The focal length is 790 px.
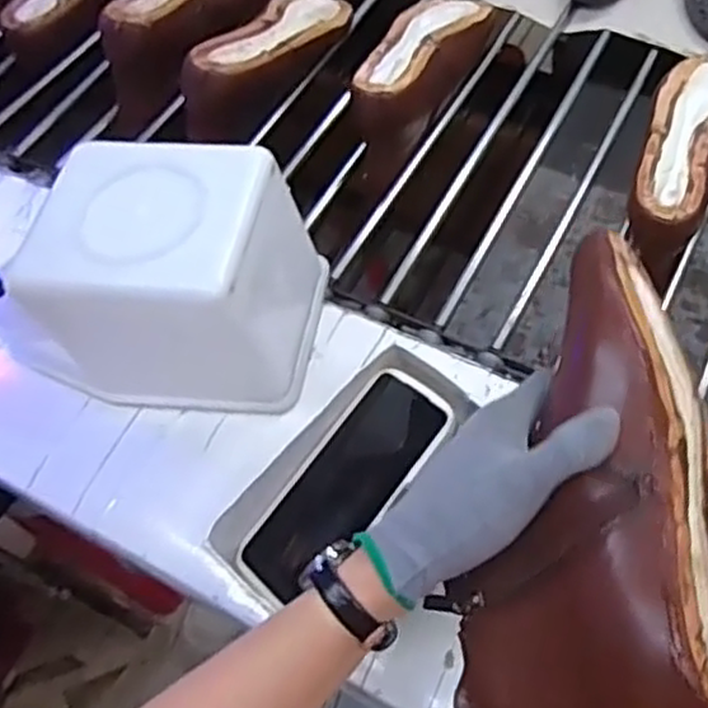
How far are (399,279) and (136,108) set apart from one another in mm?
368

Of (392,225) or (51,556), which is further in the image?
(51,556)

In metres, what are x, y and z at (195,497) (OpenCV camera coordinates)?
(-0.107, 0.099, 0.631)

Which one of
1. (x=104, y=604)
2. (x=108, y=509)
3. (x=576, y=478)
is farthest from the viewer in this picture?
(x=104, y=604)

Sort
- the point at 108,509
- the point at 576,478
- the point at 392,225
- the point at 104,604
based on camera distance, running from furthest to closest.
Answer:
1. the point at 104,604
2. the point at 392,225
3. the point at 108,509
4. the point at 576,478

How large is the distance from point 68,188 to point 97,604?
1.10 m

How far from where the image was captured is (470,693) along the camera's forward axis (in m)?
0.40

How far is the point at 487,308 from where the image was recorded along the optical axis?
889mm

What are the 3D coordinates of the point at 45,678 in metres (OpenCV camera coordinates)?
(-0.387, 0.414, 1.214)

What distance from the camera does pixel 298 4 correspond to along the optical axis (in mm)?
841

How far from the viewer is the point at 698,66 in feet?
2.30

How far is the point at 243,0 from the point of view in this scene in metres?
0.91

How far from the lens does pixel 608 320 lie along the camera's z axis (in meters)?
0.41

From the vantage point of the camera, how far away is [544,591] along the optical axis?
382 mm

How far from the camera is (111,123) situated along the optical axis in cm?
90.4

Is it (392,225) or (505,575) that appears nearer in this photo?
(505,575)

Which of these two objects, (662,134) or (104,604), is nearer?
(662,134)

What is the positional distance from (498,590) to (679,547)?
0.09 metres

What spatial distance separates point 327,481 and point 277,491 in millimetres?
36

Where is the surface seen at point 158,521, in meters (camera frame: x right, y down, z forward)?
(-0.132, 0.115, 0.630)

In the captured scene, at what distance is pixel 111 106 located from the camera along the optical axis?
3.003 feet

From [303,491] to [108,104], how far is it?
546 mm

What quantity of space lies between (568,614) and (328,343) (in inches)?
13.40
